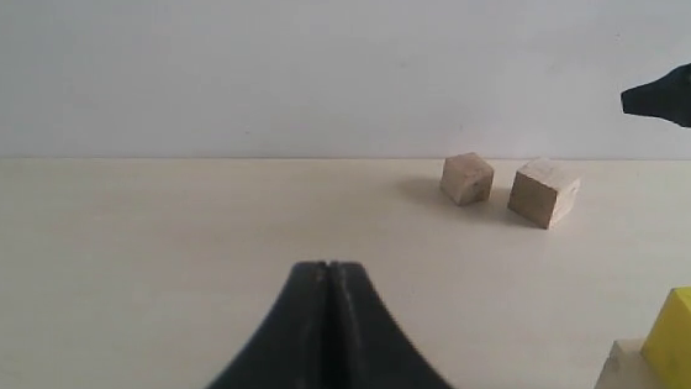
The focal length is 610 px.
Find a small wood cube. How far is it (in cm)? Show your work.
Pixel: (468, 175)
Edge pixels: (467, 153), (467, 204)
Size in the image = 204 − 153 = 51 px
Real size ≈ 5.6 cm
Depth = focal length × real size ÷ size in the image = 610 × 5.6 ÷ 51 = 67.0 cm
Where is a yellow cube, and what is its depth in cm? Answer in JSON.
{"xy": [684, 345], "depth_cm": 36.0}
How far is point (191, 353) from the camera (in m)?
0.482
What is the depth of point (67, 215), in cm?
62.1
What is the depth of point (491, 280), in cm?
56.9
